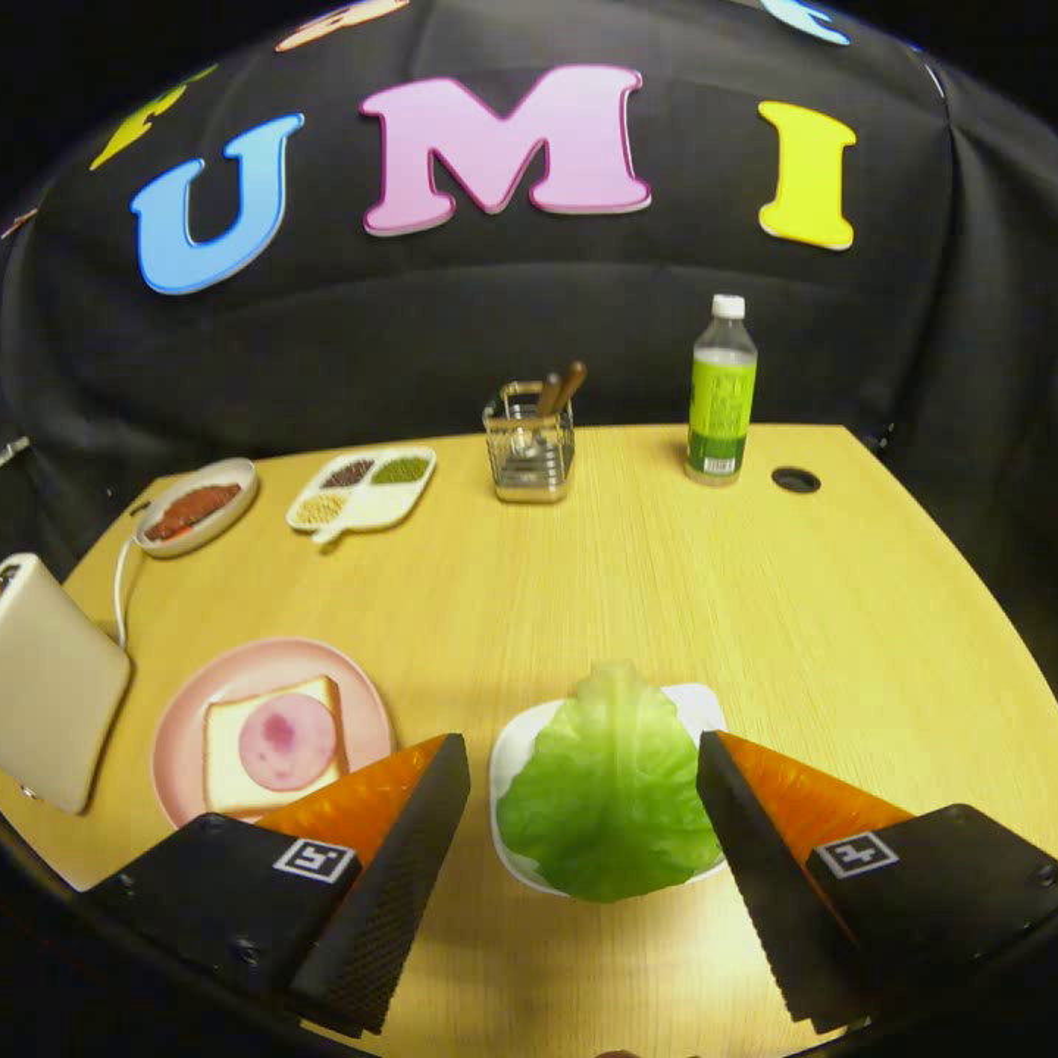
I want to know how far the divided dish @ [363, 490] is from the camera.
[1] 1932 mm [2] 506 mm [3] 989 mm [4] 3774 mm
[2] 506 mm

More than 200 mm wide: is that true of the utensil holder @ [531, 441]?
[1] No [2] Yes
[1] No

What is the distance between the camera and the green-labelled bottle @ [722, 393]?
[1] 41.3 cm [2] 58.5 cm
[1] 41.3 cm

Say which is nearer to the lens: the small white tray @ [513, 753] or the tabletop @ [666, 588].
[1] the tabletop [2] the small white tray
[2] the small white tray

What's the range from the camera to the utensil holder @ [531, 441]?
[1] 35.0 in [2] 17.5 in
[2] 17.5 in

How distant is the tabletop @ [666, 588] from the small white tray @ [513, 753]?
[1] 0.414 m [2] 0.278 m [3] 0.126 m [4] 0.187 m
[4] 0.187 m

